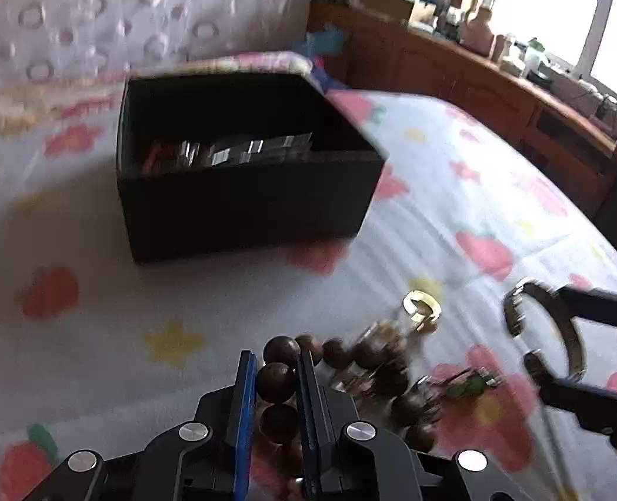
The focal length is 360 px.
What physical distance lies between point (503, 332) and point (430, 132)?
251 millimetres

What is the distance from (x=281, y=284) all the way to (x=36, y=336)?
0.404 feet

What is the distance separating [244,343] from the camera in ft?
0.495

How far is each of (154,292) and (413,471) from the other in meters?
0.139

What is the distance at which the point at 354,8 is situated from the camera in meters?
1.649

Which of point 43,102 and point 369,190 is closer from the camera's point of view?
point 369,190

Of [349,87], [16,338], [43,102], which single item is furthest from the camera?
[349,87]

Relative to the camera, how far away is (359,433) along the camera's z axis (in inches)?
2.98

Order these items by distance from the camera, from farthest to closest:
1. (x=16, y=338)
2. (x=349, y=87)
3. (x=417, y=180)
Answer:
(x=349, y=87), (x=417, y=180), (x=16, y=338)

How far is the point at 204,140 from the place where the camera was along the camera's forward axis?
251 millimetres

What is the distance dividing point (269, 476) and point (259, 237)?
4.54 inches

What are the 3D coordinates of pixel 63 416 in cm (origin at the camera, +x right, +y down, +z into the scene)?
(-9.6, 6.5, 10.8)

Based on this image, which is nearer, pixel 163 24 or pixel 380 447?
pixel 380 447

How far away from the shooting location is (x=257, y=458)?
0.117 m

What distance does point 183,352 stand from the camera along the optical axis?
14.2cm

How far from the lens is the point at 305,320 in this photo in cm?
16.5

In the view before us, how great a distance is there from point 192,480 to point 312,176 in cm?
13.6

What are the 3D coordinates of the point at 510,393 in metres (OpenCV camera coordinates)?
(0.105, 0.071, 0.154)

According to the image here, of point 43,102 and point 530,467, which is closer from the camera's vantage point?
point 530,467

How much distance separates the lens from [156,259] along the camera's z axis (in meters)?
0.168

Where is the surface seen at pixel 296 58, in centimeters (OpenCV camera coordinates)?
(-3.5, -75.5, 128.0)

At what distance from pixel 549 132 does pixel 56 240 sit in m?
1.409

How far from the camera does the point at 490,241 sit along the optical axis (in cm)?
24.1
